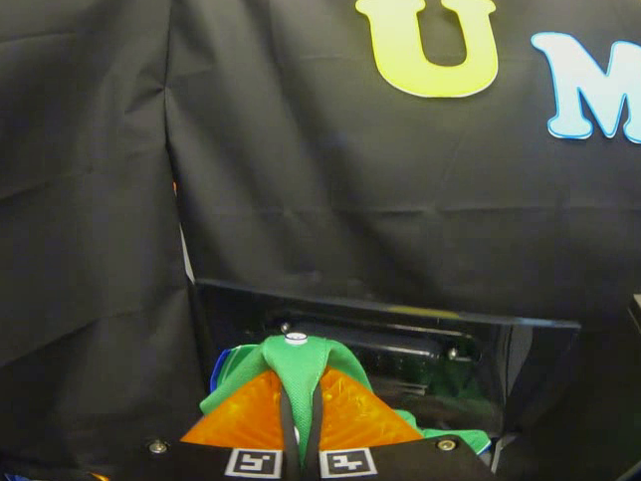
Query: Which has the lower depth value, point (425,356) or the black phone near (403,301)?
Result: no black phone in view
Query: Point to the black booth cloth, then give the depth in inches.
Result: (61,154), 18.4 in
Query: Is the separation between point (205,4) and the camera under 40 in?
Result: yes
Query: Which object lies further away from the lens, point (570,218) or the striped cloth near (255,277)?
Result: not in view
